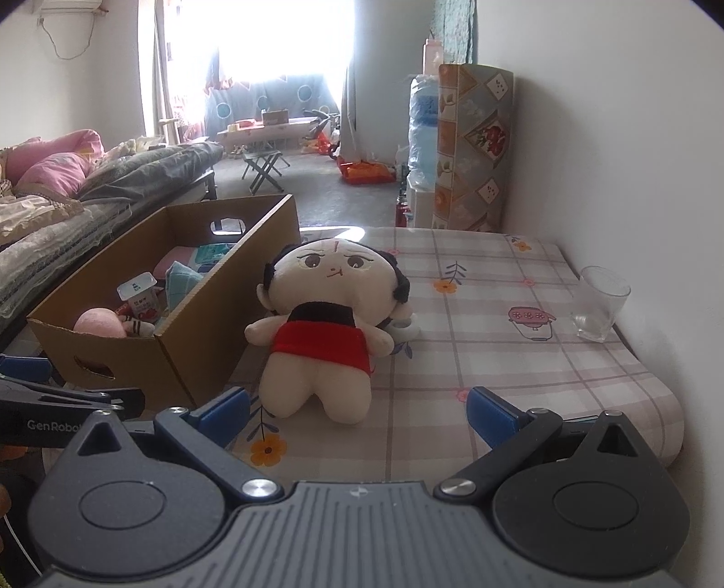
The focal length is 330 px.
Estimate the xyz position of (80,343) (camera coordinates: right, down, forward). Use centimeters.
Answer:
(-29.7, 4.8, 26.5)

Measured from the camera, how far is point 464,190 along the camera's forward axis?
851 mm

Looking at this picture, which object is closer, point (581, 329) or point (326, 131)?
point (581, 329)

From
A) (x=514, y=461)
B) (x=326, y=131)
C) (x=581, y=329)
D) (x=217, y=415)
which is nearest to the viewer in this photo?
(x=514, y=461)

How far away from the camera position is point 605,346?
361mm

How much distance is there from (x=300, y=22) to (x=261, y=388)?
13.248 feet

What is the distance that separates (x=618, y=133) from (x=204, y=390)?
0.65m

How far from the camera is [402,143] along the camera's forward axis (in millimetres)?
2448

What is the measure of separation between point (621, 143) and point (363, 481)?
561 mm

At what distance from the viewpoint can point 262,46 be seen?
9.674 ft

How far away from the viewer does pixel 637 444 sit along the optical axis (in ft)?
0.19

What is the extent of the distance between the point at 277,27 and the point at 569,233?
152.68 inches

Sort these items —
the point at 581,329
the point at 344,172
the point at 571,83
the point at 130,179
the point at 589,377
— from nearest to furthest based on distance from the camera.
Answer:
the point at 589,377, the point at 581,329, the point at 571,83, the point at 130,179, the point at 344,172

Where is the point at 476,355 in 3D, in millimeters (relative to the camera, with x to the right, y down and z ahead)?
(130, 69, 367)

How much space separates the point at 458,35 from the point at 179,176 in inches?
53.58

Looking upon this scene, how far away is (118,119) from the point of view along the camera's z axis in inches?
90.60

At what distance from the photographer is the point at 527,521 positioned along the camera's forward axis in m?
0.04

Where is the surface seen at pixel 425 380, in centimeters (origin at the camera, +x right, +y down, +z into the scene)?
(6.5, 8.8, 33.5)

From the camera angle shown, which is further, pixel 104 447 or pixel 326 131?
pixel 326 131

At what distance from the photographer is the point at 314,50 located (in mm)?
3060

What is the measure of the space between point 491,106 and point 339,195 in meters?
1.57

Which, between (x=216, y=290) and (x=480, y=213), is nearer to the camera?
(x=216, y=290)

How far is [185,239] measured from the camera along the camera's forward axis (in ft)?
1.99
